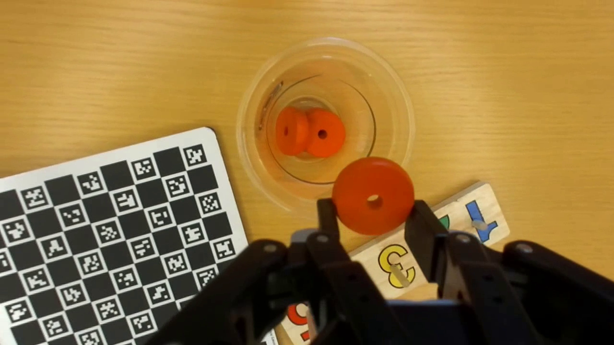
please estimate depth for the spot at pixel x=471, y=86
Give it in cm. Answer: 30.0 cm
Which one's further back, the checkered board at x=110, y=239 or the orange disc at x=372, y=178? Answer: the checkered board
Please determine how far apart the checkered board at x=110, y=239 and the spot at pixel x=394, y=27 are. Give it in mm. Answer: 281 mm
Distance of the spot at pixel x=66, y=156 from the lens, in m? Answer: 0.275 m
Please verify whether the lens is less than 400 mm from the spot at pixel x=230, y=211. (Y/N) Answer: Y
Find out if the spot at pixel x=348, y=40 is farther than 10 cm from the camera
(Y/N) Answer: Y
